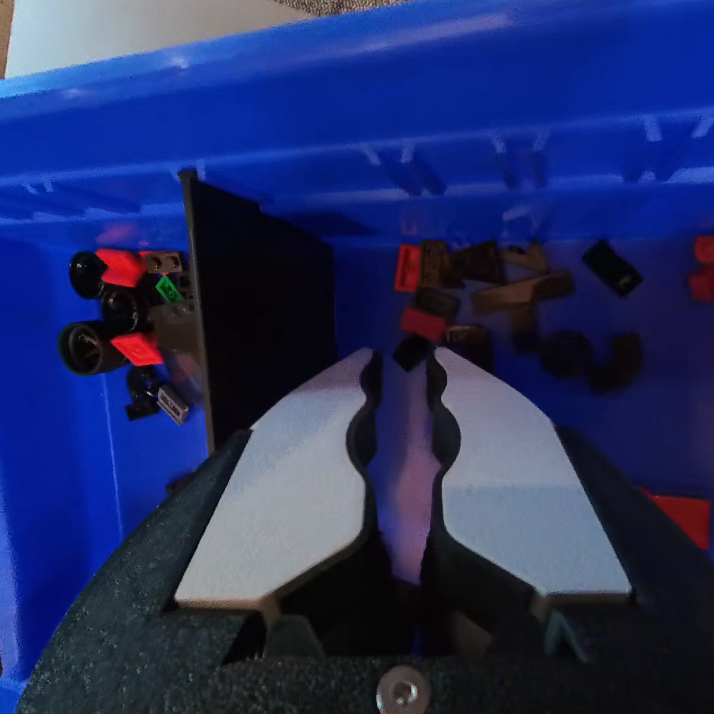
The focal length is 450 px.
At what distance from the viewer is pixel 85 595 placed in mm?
68

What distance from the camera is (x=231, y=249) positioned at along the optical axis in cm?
11.5

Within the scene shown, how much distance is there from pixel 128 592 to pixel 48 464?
18.0cm

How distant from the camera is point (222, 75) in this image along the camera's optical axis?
0.218 ft

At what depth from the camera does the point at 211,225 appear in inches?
4.29

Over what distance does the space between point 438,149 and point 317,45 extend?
2.9 centimetres

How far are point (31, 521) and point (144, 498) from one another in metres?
0.04

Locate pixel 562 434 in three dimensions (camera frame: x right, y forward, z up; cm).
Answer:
(4.3, 8.7, -1.6)

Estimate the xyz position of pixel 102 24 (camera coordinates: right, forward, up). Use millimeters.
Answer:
(-106, 214, 141)

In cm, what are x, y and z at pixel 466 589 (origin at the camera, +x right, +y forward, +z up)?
(1.8, 6.8, -3.7)

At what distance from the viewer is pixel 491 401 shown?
0.10 m

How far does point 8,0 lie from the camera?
1229mm

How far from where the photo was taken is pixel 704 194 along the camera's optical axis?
90 mm

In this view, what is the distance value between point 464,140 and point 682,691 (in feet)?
0.28

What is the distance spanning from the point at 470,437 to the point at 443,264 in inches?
3.19

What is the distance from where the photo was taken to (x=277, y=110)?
0.07 meters

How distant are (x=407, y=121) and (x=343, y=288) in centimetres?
10.1

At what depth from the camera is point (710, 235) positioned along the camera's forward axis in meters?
0.12
